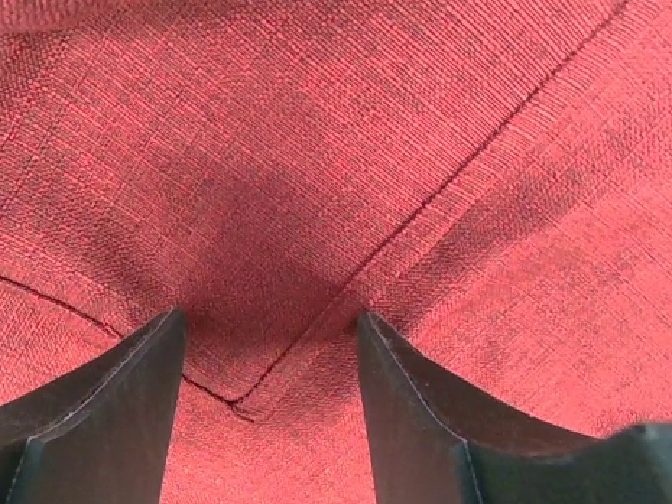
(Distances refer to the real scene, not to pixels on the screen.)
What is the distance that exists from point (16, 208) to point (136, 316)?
0.041 meters

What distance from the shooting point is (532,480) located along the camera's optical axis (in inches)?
1.84

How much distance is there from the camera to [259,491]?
182mm

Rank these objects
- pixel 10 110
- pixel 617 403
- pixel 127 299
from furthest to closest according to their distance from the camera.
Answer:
pixel 617 403 → pixel 127 299 → pixel 10 110

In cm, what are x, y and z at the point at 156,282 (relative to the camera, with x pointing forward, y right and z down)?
(14.6, -4.7, 0.8)

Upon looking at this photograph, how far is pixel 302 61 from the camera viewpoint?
124mm

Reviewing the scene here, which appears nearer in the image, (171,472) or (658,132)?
(658,132)

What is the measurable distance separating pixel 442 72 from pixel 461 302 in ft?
0.195

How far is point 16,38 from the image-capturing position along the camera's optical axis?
116 millimetres

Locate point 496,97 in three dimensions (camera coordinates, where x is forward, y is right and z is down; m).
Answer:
(0.130, 0.036, -0.035)

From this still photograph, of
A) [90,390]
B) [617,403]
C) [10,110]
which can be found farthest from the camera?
[617,403]

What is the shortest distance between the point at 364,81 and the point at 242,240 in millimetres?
48

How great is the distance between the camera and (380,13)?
0.121 m

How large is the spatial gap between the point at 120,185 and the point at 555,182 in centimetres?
10.4

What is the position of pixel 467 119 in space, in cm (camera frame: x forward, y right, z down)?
(13.1, 3.0, -3.0)

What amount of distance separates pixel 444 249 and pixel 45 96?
101 mm

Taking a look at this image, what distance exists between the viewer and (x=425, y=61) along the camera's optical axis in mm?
126

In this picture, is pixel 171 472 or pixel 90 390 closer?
pixel 90 390

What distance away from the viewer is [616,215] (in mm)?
145

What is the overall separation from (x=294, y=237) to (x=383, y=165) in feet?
0.092

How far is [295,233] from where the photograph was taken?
141 millimetres

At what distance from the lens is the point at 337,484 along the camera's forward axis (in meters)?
0.181

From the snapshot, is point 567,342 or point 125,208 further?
point 567,342
